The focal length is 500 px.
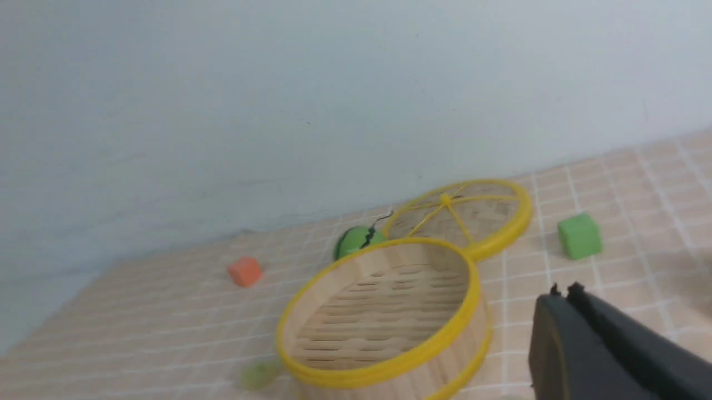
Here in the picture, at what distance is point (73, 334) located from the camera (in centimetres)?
89.3

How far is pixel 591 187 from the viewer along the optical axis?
68.3cm

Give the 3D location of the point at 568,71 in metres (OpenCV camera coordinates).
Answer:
(0.279, -0.192, 0.703)

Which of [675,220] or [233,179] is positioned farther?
[233,179]

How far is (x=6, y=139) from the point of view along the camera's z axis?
3.347ft

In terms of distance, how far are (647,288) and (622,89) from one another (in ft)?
1.06

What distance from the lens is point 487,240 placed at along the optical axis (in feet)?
2.07

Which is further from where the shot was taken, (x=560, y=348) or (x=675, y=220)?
(x=675, y=220)

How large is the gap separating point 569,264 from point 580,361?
0.52 meters

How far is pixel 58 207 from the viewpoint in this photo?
1.10 m

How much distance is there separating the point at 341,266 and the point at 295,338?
0.11m

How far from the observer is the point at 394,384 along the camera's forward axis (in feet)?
1.47

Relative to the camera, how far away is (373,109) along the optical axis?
0.81m

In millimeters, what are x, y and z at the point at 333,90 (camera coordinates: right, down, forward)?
(-53, -189, 804)

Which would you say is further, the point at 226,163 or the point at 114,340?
the point at 226,163

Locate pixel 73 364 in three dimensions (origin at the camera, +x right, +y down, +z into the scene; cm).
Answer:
(-45.7, 24.2, 79.1)

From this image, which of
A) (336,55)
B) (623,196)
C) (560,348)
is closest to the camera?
(560,348)

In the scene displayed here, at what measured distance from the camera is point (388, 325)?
21.23 inches

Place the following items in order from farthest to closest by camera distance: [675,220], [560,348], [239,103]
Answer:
[239,103] > [675,220] > [560,348]

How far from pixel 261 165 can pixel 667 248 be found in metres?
0.65

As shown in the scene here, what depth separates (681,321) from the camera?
451mm

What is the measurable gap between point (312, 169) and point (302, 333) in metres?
0.38

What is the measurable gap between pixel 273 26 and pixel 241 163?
26.2cm
